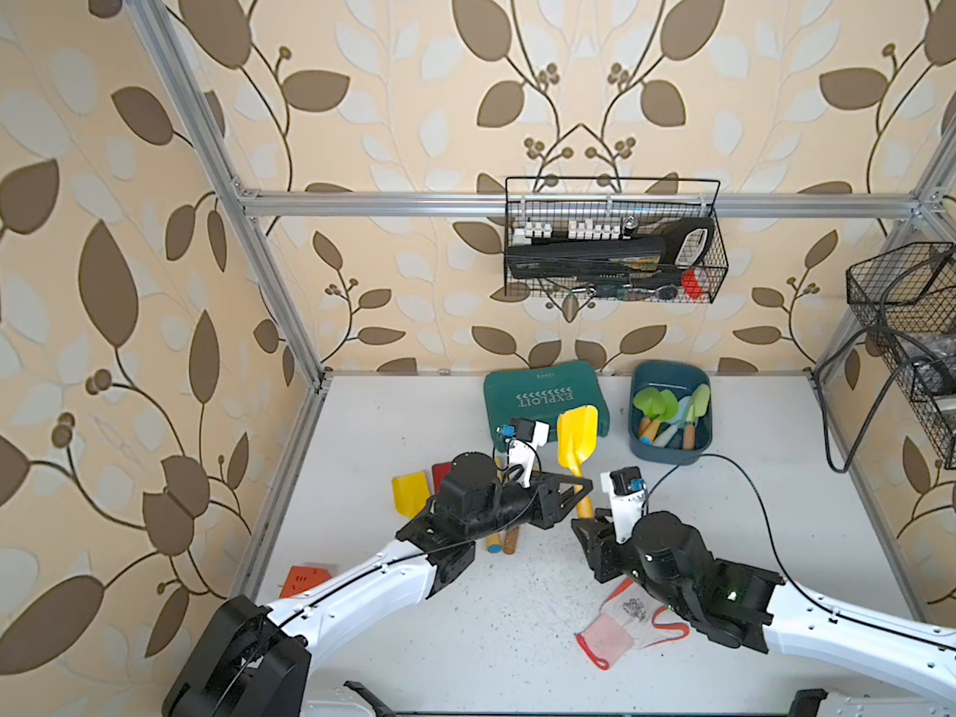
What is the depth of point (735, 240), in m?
1.002
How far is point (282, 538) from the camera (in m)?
0.994
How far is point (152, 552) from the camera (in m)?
0.762
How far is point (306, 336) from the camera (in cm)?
118.9
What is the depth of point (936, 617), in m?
0.923
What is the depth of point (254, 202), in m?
0.924
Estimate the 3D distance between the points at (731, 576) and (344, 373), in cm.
99.6
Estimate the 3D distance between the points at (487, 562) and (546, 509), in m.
0.304
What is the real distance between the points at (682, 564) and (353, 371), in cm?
95.4
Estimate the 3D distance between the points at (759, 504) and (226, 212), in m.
0.982
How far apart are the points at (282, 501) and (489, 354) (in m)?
0.534
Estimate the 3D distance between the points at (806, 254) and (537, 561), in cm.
77.8
